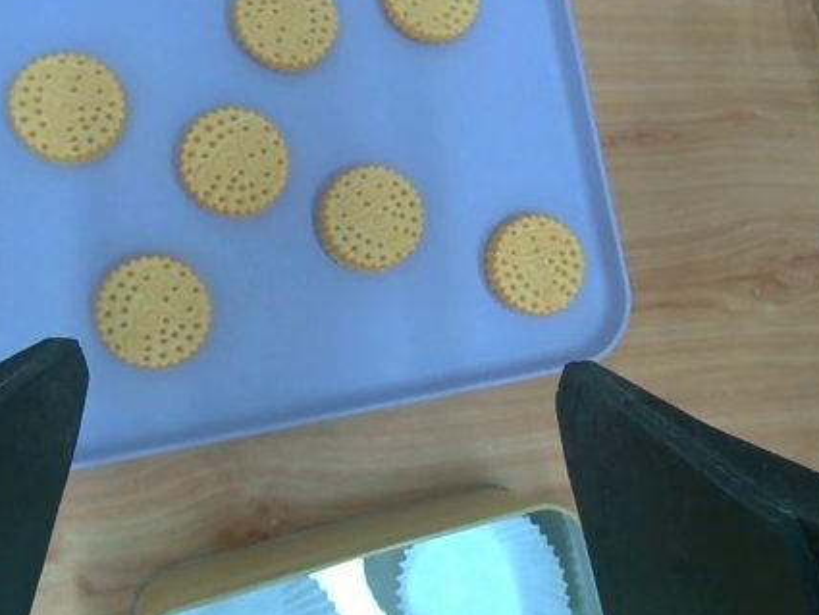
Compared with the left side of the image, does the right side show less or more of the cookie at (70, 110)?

less

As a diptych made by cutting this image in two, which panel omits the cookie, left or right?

right

